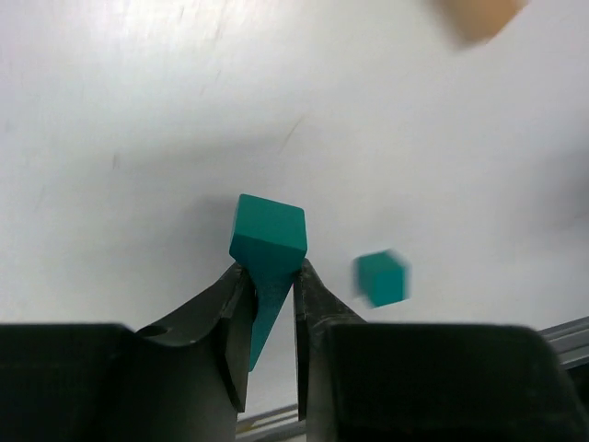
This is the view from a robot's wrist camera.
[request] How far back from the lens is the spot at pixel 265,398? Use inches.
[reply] Roughly 10.7in from the viewpoint.
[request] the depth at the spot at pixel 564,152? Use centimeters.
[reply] The depth is 26.8cm.
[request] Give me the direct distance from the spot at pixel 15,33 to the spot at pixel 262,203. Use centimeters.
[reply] approx 14.5cm
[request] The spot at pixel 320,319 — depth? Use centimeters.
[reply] I'd say 8.3cm.
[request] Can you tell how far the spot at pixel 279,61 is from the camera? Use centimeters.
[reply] Its depth is about 19.6cm.
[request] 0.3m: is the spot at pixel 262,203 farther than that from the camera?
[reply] nope
